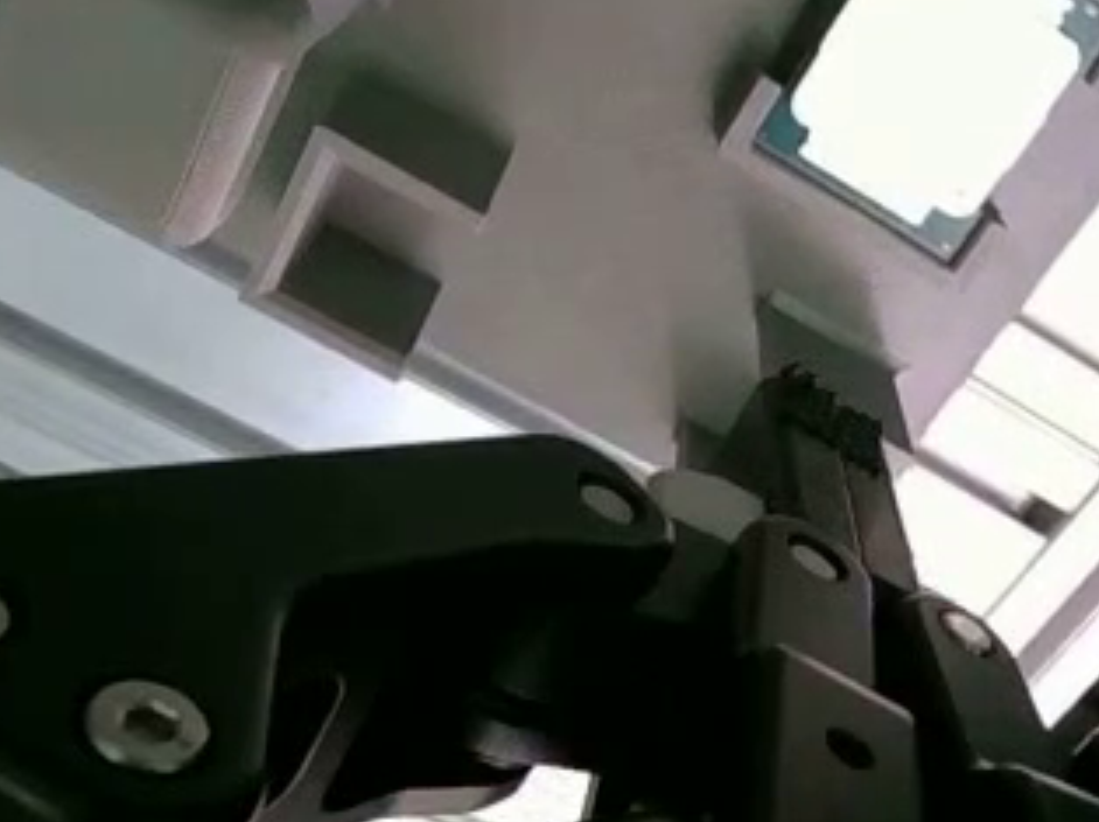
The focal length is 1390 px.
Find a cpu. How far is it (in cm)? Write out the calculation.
Position in the image: (939, 75)
Edge pixels: (837, 11), (1030, 137)
Size in pixels = √((1030 − 837)² + (137 − 11)²) = 230 px
True size ≈ 4.4 cm
Depth = focal length × true size ÷ size in pixels = 1390 × 4.4 ÷ 230 = 26.6 cm
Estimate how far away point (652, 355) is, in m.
0.30
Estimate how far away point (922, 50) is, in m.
0.25
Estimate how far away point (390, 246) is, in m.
0.29
